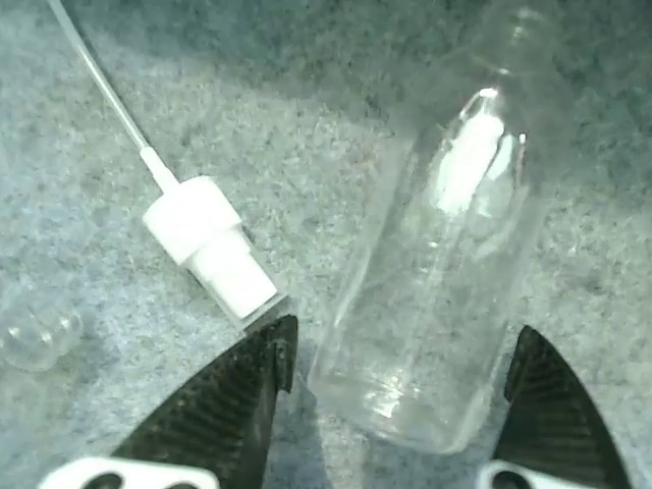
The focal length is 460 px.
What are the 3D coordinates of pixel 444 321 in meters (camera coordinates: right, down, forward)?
(0.032, 0.023, 0.137)

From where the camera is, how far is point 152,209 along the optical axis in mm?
127

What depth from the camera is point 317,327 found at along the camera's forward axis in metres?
0.140

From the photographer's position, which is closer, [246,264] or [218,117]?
[246,264]

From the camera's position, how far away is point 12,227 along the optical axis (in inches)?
5.95

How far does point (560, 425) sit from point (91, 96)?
6.41 inches

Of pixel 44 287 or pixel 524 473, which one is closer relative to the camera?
pixel 524 473

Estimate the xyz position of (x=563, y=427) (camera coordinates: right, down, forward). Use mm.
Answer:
(42, 34, 86)

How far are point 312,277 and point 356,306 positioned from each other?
0.053 ft

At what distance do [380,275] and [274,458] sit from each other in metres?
0.063

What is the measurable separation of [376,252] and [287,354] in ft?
0.146

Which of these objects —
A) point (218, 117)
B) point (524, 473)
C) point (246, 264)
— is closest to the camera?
point (524, 473)

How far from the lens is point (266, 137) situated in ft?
0.479

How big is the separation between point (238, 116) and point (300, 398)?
90 millimetres

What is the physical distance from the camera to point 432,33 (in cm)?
14.4

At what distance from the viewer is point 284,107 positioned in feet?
0.480

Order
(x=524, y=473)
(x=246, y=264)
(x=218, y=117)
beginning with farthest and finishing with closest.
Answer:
(x=218, y=117) → (x=246, y=264) → (x=524, y=473)

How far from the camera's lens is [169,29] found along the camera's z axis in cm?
15.2

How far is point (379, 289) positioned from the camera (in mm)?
139

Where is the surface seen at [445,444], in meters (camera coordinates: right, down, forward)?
(0.031, 0.058, 0.134)

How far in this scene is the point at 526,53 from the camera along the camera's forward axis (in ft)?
0.461

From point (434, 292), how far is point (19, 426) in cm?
13.8

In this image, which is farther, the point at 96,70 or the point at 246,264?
the point at 96,70
